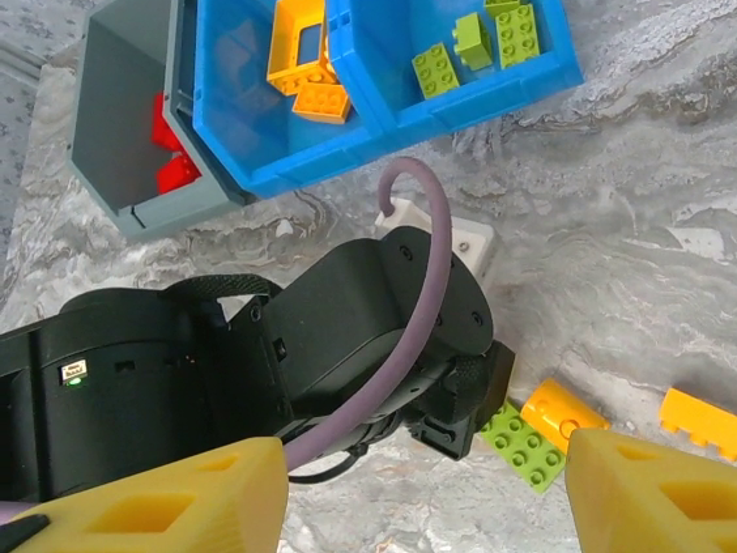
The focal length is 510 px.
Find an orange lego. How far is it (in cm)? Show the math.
Location: (710, 425)
Endpoints: (698, 445), (715, 407)
Apparent size = √((715 - 698)² + (445 - 407)²) = 42 px
True size ≈ 2.4 cm
Distance = focal length × true size / apparent size = 510 × 2.4 / 42 = 29.1 cm
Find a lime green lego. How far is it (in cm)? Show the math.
Location: (527, 451)
Endpoints: (508, 463), (537, 433)
Apparent size = √((537 - 508)² + (463 - 433)²) = 42 px
True size ≈ 2.9 cm
Distance = focal length × true size / apparent size = 510 × 2.9 / 42 = 35.2 cm
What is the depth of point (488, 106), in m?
0.388
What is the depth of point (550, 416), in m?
0.323
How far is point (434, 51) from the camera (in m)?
0.442
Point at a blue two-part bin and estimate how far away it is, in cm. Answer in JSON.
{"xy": [396, 1], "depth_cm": 46.9}
